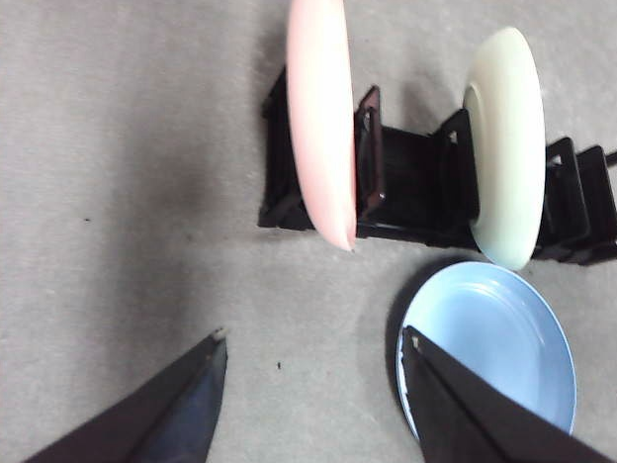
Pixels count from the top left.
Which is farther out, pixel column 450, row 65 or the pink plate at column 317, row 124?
Pixel column 450, row 65
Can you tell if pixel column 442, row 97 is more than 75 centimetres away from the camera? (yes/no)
No
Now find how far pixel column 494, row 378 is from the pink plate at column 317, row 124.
31.1 centimetres
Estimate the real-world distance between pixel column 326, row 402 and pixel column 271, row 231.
14.7 centimetres
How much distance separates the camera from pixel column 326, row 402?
35.8 centimetres
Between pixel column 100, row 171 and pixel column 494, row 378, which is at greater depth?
Pixel column 494, row 378
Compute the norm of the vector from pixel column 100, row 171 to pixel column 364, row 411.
28.1 centimetres
